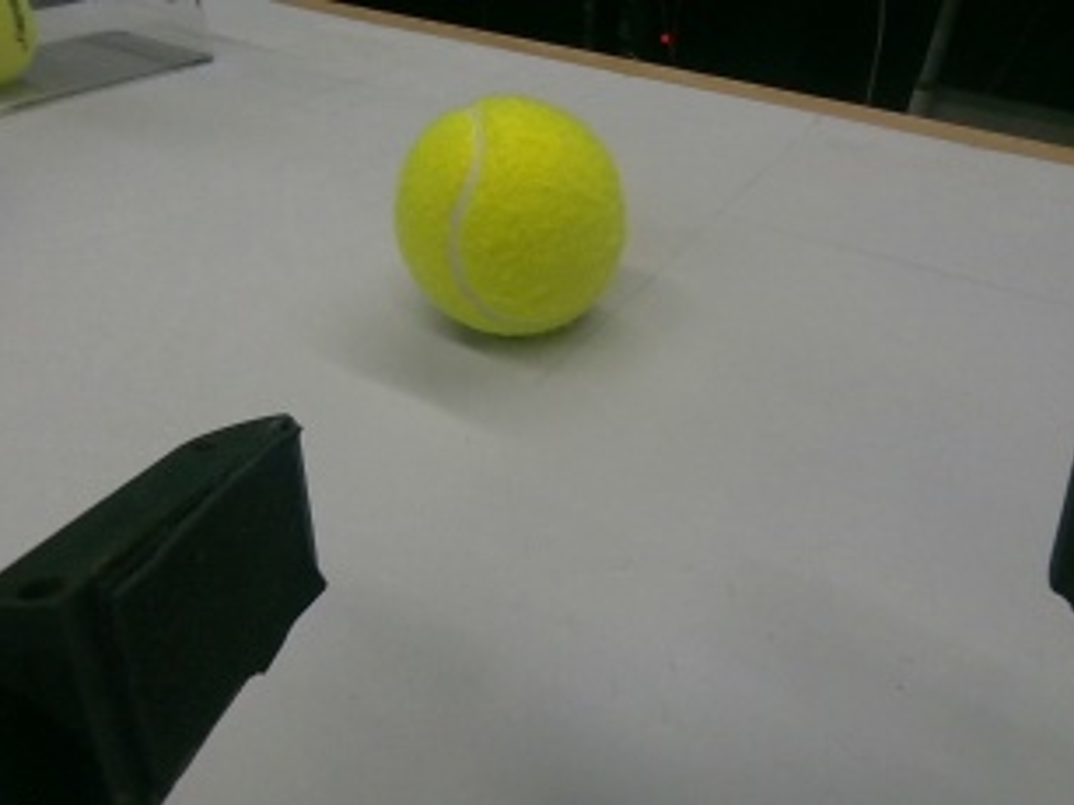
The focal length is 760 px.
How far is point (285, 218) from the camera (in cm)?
28.7
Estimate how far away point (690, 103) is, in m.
0.414
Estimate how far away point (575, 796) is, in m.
0.130
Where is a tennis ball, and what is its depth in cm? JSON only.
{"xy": [509, 187], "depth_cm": 19.0}
